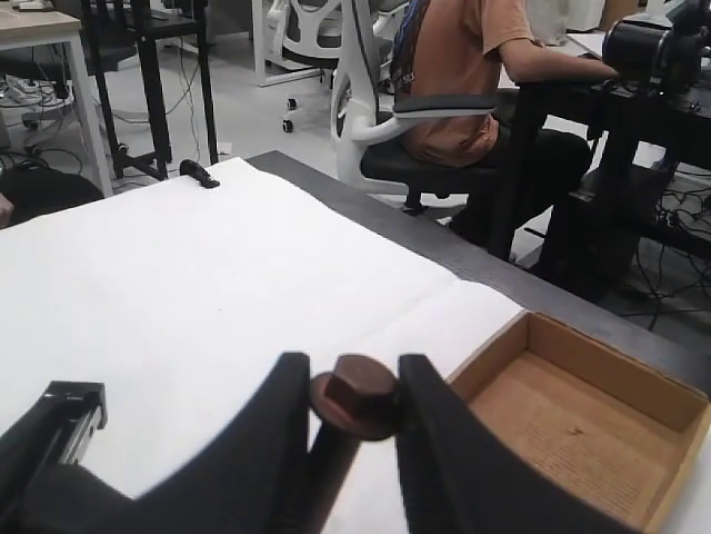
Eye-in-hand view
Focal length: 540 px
How far away does the surface at <378, 373> sit from the point where this was shot in m? Reply in plain English. Answer: Roughly 0.11 metres.
Would you say the surface at <366, 122> sits under 3 metres away from the camera? Yes or no? Answer: Yes
what depth is the surface at <533, 149> at
I need it in m. Reply in plain English. Answer: Estimated at 1.42 metres.
Is the surface at <52, 272> or the surface at <529, 248> the nearer one? Reply in plain English. Answer: Closer: the surface at <52, 272>
Find the distance between the surface at <384, 310> and the camera. I need it in m. Reply in plain English. Answer: It's about 0.54 metres away.
depth from camera for the surface at <280, 87>
I need it in m. Reply in plain English. Answer: Roughly 3.53 metres.
how far is the surface at <529, 248> from the surface at <384, 310> in real life
I need it in m. Reply in plain English. Answer: Roughly 1.41 metres in a straight line.
How far apart are the surface at <366, 122> and the surface at <378, 373> in real space, point to point in m? Reply in plain English. Answer: ~1.47 metres
